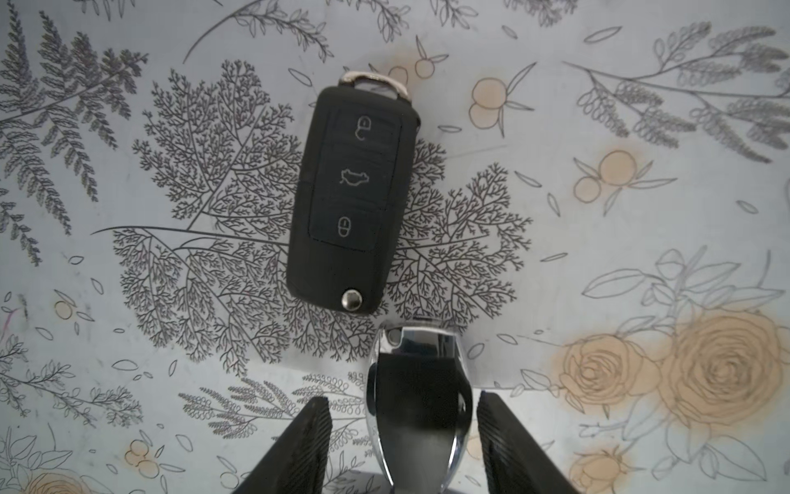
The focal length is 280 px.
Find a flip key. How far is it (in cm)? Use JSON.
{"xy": [350, 197], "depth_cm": 8.1}
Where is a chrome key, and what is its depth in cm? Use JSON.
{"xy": [421, 385], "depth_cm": 8.4}
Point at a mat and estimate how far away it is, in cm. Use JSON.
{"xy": [128, 128], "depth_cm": 10.0}
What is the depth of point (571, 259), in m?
0.095
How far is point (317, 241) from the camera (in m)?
0.084
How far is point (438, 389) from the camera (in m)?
0.084
